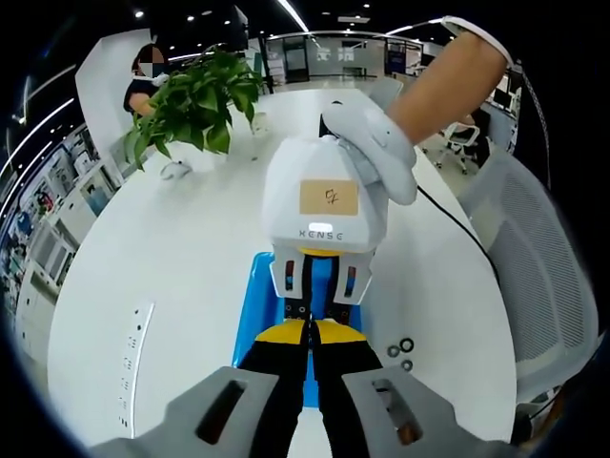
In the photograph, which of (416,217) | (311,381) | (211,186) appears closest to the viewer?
(311,381)

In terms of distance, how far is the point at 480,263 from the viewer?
0.798ft

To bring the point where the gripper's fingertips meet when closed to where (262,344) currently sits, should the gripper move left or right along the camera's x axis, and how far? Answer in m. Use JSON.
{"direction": "left", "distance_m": 0.023}

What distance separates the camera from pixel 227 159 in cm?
53.7

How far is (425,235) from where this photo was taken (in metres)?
0.297

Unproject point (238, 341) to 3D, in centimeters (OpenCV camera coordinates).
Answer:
(-6.8, 10.8, 16.7)

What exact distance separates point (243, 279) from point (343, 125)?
0.817 ft

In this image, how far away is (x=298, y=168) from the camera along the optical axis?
93 mm

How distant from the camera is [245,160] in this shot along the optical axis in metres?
0.517

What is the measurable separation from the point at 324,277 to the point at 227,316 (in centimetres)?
14.1

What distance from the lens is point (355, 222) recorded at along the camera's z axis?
0.087 m

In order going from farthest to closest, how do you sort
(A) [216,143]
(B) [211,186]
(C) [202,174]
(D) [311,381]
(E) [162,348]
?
(C) [202,174] > (B) [211,186] > (A) [216,143] > (E) [162,348] > (D) [311,381]

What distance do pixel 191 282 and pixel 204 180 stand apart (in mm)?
307

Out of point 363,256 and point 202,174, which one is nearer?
point 363,256

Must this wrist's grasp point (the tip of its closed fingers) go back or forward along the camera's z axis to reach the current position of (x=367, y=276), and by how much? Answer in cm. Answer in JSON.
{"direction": "forward", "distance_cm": 4.0}

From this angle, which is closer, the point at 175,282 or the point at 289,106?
the point at 175,282

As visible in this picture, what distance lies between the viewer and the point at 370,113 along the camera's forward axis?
0.264ft

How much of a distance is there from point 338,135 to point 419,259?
246mm

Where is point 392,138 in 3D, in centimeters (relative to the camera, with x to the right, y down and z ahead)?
(3.7, -4.1, 7.7)

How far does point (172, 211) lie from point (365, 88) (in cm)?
499.3

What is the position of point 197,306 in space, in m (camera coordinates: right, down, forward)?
(-0.161, 0.110, 0.246)

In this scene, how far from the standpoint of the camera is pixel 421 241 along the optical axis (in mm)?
289

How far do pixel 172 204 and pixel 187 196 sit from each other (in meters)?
0.044

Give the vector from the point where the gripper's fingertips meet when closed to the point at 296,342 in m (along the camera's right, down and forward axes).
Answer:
(-0.009, -0.010, -0.037)

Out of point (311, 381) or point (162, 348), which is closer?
point (311, 381)

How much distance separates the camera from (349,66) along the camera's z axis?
4371 mm

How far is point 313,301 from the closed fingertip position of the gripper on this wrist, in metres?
0.130
